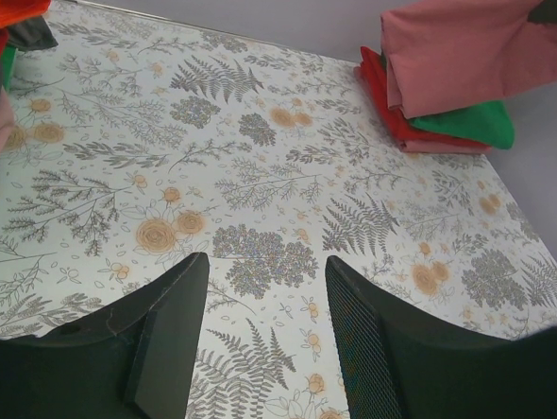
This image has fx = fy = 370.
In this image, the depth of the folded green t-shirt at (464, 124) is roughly 663 mm.
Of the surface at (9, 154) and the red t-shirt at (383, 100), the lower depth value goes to the surface at (9, 154).
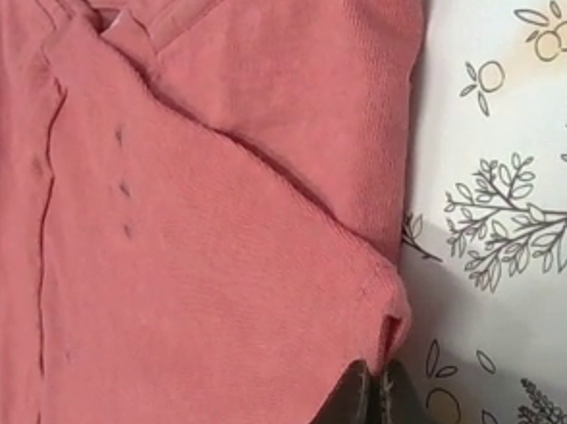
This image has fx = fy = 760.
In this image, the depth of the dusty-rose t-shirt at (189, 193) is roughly 202 mm.
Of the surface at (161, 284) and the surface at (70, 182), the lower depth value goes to the surface at (161, 284).
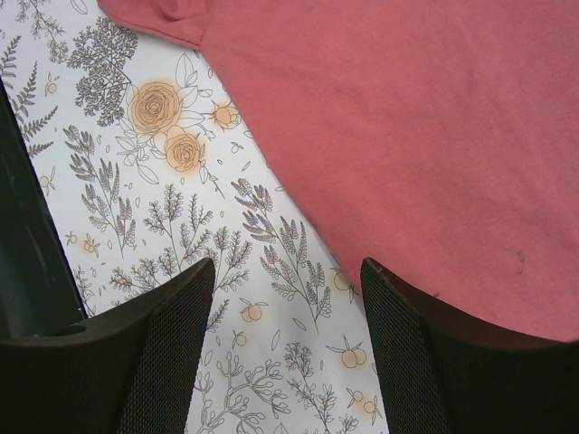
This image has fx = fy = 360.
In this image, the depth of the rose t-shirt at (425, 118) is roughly 218 mm.
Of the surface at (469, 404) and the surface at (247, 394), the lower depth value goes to the surface at (469, 404).
